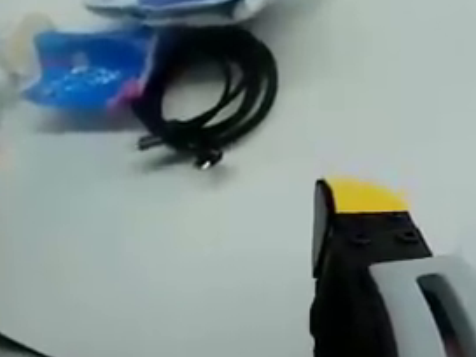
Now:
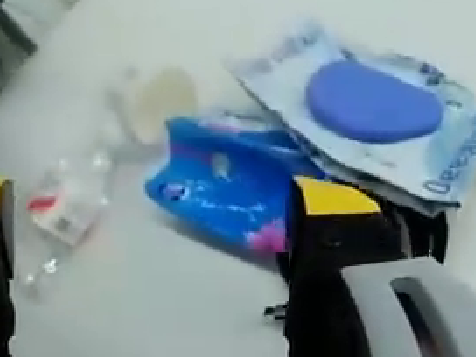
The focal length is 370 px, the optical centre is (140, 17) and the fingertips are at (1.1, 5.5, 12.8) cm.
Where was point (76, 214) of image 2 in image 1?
out of view
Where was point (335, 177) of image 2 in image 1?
[161, 29]
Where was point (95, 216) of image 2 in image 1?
out of view
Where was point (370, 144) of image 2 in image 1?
[184, 2]
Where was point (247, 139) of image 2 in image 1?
[99, 35]
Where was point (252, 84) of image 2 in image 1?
[98, 4]
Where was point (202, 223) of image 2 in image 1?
[72, 105]
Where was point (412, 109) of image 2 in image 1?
out of view
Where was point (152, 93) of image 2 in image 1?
[23, 29]
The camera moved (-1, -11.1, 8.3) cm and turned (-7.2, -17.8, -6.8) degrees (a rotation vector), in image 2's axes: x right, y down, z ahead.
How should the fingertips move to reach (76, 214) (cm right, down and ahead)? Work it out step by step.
Match in image 1: out of view, so can't triangulate
Depth by eye ≈ 28.3 cm
Right of the camera ≈ -5.5 cm
Down from the camera ≈ 16.9 cm
Offset = (right, down, depth) - fingertips = (-5.5, 16.9, 28.3) - (1.1, 5.5, 12.8) = (-6.6, 11.4, 15.5) cm
Between the fingers? no
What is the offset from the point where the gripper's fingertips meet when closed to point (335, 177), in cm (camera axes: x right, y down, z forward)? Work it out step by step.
Match in image 1: (161, 29)
Lens distortion: too large to triangulate
Depth by eye ≈ 17.7 cm
Right of the camera ≈ 11.2 cm
Down from the camera ≈ 9.2 cm
Offset = (right, down, depth) - fingertips = (11.2, 9.2, 17.7) - (1.1, 5.5, 12.8) = (10.1, 3.7, 4.9) cm
Between the fingers? no
